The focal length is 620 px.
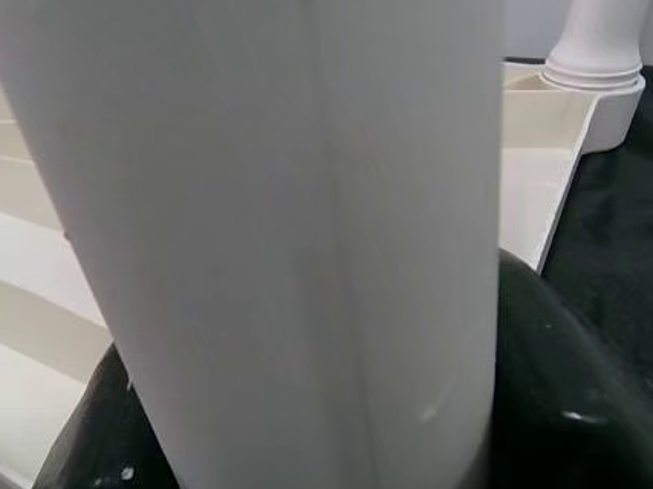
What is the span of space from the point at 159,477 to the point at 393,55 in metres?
0.04

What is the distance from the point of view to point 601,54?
15.47 inches

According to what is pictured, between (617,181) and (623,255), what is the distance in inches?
3.49

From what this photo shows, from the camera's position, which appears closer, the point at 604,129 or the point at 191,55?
the point at 191,55

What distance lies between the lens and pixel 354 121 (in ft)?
0.17

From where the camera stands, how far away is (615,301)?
0.27 meters

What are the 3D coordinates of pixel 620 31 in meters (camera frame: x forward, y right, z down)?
(0.386, 0.174, -0.127)

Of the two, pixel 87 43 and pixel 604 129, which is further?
pixel 604 129

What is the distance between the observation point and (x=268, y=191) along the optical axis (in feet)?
0.17

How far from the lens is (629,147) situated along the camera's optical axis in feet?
1.36

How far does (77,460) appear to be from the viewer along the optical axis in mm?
57

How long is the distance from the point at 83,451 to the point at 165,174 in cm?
2.8

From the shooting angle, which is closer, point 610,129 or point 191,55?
point 191,55

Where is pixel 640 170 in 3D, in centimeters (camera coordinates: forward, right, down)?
(39.5, 18.9, -4.5)

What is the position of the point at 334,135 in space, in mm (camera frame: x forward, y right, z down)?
(52, 1, -9)

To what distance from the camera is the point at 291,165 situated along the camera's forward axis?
0.05 metres

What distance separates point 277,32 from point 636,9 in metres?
0.40

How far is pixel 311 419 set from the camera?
0.05 meters

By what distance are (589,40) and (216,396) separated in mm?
403

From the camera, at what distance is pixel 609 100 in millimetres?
397

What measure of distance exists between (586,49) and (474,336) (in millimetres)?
388
